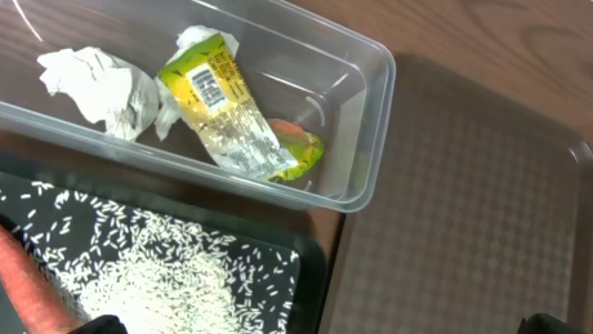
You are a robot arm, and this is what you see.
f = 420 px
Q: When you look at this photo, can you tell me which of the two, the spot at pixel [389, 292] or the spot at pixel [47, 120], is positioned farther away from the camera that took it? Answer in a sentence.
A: Of the spot at pixel [389, 292] and the spot at pixel [47, 120], the one farther from the camera is the spot at pixel [389, 292].
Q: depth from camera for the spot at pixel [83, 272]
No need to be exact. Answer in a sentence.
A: The spot at pixel [83, 272] sits 12 inches from the camera.
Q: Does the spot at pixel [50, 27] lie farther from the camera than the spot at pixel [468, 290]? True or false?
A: false
